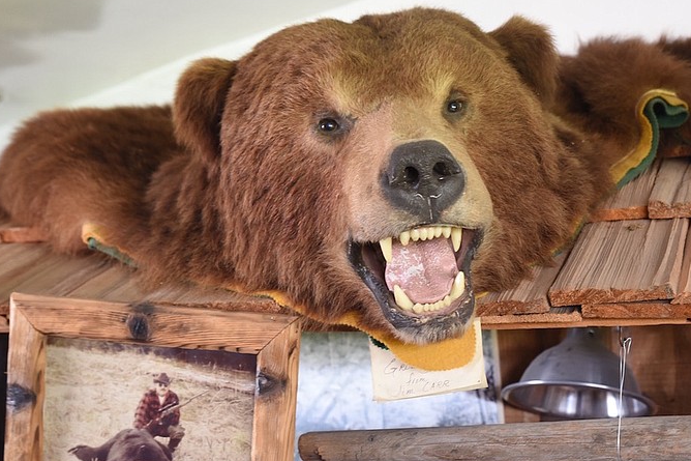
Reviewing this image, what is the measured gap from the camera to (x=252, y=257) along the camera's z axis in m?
1.51

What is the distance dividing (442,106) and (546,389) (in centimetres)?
60

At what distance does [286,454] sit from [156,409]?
0.22m

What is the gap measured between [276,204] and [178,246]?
0.22 m

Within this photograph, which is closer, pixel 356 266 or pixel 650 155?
pixel 356 266

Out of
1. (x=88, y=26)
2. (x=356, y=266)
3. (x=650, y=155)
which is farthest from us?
(x=88, y=26)

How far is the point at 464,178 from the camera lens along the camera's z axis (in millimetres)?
1288

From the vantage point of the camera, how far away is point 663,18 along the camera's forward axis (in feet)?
6.83

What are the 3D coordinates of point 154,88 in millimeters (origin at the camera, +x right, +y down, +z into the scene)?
(-514, -383, 2941)

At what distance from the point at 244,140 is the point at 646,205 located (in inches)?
22.8

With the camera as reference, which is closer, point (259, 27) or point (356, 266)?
point (356, 266)

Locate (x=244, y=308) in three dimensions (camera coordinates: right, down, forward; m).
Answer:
(-0.14, 0.11, 1.55)

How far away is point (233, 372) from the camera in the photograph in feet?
5.04

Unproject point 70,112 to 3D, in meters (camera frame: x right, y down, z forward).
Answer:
(-0.52, -0.22, 2.06)

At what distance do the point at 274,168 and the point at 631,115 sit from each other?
56cm

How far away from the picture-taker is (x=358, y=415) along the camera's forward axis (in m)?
2.03

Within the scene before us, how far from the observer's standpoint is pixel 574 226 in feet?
4.92

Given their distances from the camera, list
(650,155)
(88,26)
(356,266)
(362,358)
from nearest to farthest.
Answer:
1. (356,266)
2. (650,155)
3. (362,358)
4. (88,26)

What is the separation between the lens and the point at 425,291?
4.33ft

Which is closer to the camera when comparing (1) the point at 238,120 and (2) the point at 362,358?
(1) the point at 238,120

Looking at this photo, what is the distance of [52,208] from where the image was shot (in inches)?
72.3

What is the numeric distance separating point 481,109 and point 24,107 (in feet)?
6.81

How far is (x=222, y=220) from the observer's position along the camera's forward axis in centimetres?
157
